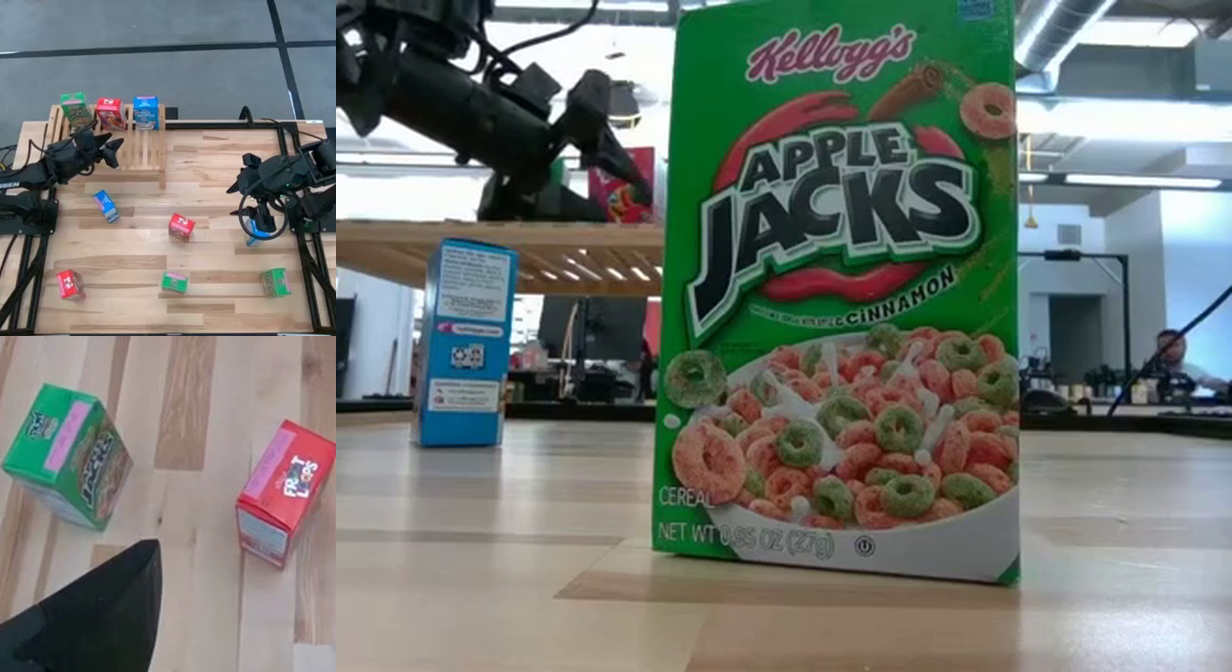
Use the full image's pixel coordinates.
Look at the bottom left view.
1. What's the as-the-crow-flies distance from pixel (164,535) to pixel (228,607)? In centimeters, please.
Roughly 8.5 cm.
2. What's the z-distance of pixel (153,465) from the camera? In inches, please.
Roughly 19.2 in.
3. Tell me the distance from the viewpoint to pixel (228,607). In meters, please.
Roughly 0.431 m.
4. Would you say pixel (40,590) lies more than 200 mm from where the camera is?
Yes.
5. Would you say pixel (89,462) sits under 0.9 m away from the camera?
Yes.
